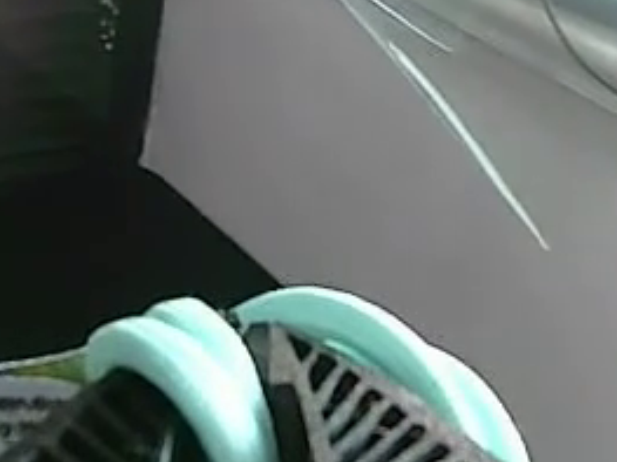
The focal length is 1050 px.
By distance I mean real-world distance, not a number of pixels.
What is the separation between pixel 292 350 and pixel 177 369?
16mm

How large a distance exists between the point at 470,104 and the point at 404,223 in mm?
96

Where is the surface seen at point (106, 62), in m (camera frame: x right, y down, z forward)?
(-0.154, -0.129, 0.806)

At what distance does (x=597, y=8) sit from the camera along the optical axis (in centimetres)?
47.3

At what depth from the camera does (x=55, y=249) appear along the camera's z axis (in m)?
0.739

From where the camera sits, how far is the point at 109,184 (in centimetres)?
82.4

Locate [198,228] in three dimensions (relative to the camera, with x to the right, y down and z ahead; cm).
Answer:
(-8.2, -0.2, 79.3)

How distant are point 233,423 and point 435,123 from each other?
49.6cm

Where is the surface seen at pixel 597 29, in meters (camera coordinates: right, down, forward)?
(0.131, -0.091, 0.472)

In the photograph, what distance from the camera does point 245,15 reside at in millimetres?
711

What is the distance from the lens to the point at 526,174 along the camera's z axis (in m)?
0.552

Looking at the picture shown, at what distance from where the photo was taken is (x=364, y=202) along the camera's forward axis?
0.657m

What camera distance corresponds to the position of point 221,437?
11.4 cm

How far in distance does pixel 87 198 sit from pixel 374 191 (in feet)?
0.843

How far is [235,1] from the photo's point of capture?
71.5cm

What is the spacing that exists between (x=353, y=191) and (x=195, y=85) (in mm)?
174

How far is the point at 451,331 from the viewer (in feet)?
2.046

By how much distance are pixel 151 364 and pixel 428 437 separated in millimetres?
32
